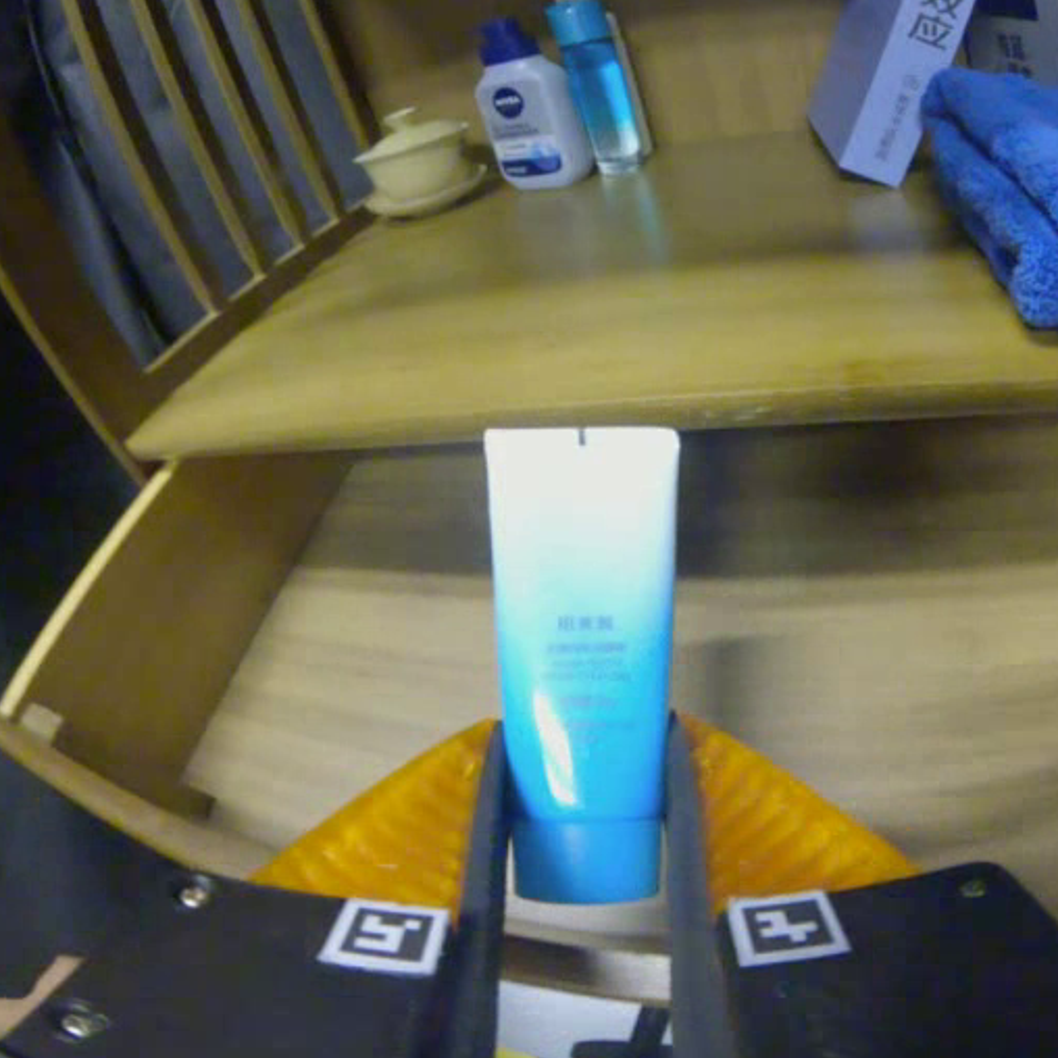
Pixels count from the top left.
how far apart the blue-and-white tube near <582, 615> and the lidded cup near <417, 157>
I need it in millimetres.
380 millimetres
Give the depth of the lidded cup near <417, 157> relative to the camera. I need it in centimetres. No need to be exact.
38 centimetres
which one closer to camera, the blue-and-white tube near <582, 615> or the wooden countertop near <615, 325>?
the blue-and-white tube
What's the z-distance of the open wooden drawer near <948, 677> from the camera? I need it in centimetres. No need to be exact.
21 centimetres
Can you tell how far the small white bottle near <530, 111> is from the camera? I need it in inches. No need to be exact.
14 inches
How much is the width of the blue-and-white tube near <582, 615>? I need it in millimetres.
32 millimetres
